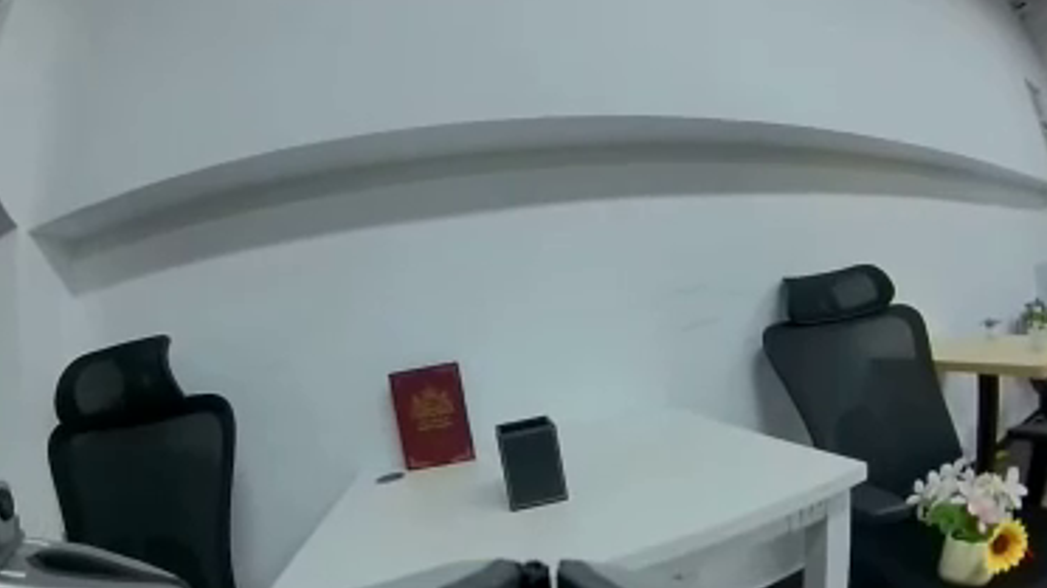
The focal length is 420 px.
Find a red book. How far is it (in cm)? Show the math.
Location: (432, 414)
Endpoints: (395, 423), (464, 410)
Span in pixels = √((464 - 395)² + (423 - 410)²) = 70 px
Actual span ≈ 15.8 cm
Depth = focal length × actual span / span in pixels = 420 × 15.8 / 70 = 94.8 cm
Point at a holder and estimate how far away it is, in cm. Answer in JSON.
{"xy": [533, 459], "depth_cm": 60.3}
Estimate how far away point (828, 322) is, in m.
1.089
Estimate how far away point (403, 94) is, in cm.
80.5
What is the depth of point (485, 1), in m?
0.840
